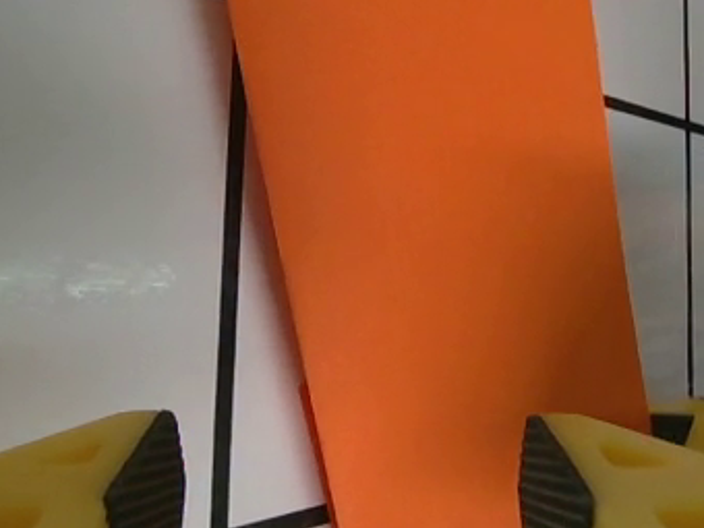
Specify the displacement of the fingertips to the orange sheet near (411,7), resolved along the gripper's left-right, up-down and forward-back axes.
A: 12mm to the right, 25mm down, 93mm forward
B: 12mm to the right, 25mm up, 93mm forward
B
